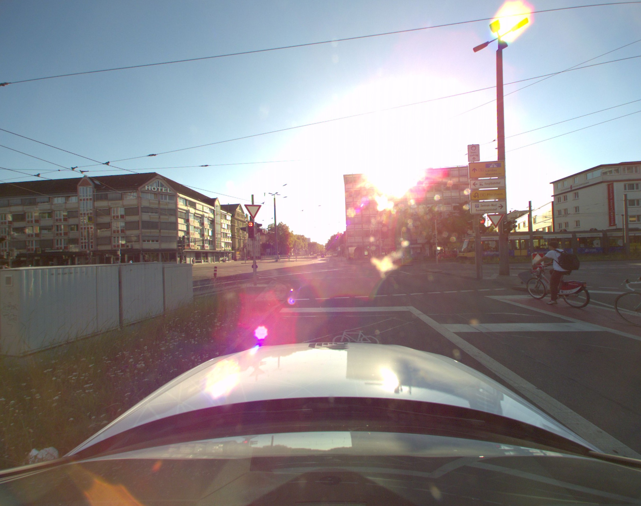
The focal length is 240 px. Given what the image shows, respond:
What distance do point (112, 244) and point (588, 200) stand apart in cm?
9501

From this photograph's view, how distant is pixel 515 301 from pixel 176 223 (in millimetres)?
60922

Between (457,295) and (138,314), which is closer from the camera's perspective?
(138,314)

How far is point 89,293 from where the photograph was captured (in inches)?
146

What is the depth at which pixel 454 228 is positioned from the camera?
48.6 meters

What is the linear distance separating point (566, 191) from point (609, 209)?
30.3ft

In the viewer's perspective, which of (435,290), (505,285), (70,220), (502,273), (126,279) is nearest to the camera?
(126,279)

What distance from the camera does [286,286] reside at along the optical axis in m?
11.3

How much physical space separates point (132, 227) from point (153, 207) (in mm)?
5657

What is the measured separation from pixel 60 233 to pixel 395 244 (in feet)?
234

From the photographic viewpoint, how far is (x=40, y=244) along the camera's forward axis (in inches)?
2051

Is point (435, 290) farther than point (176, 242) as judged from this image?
No

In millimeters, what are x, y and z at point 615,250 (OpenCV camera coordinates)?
(34202, -157, 28282)

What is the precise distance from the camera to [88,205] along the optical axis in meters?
50.4

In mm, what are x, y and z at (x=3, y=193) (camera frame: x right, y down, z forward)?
(-74395, -13246, 55456)

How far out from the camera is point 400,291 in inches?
367

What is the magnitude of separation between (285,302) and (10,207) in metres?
82.1

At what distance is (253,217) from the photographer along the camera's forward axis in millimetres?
11861

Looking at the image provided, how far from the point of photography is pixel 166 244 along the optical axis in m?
52.3

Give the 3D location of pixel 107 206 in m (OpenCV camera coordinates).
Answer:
(-45.56, -9.22, 50.23)

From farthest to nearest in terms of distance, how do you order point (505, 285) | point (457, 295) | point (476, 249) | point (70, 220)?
point (70, 220) → point (476, 249) → point (505, 285) → point (457, 295)

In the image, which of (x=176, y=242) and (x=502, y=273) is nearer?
(x=502, y=273)

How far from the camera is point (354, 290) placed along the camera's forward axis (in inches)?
382
